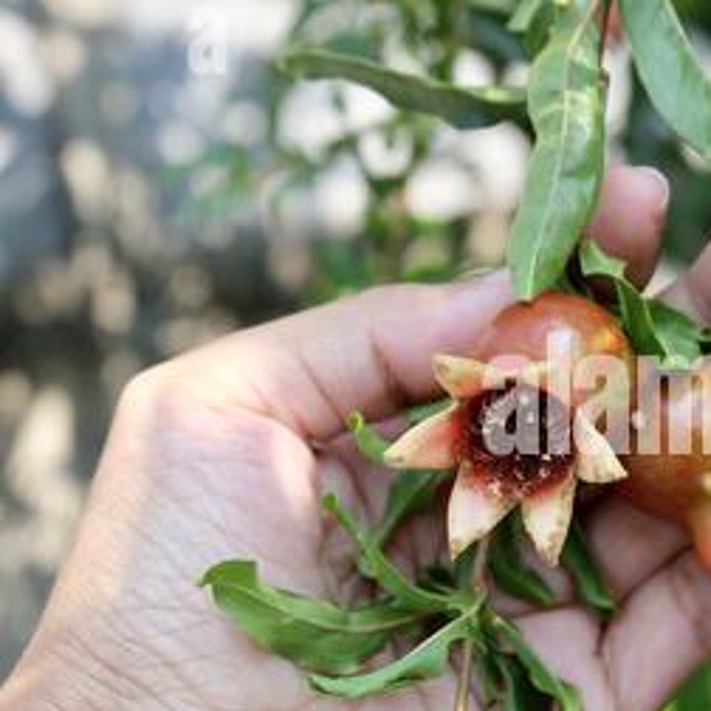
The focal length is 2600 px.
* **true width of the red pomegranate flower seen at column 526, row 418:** 36 mm
